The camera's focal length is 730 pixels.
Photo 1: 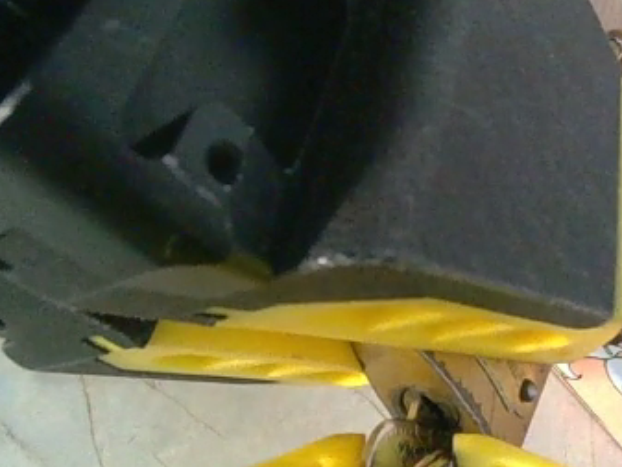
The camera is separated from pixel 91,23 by 4.2 centimetres.
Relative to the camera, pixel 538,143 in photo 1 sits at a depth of 6.3 centimetres.
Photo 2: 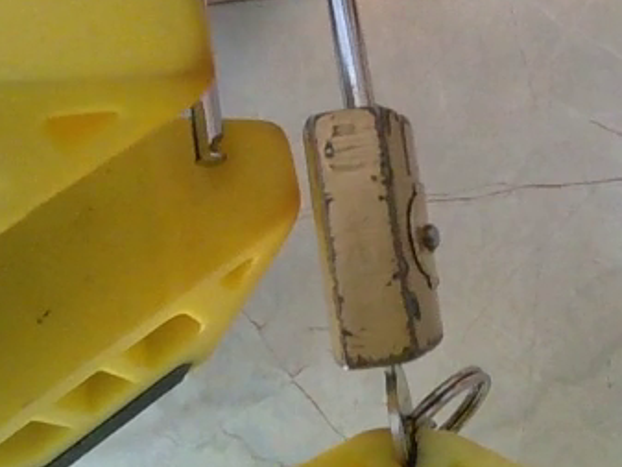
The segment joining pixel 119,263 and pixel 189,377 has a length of 8.0 centimetres.
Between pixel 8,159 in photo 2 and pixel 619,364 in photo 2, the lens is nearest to pixel 8,159 in photo 2.
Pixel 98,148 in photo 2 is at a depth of 6.8 centimetres.
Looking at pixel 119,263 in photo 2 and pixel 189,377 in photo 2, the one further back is pixel 189,377 in photo 2.
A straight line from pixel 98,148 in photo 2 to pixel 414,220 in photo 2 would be 3.2 centimetres long.
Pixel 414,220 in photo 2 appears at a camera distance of 7.8 centimetres.
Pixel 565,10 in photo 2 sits 12.7 centimetres from the camera.
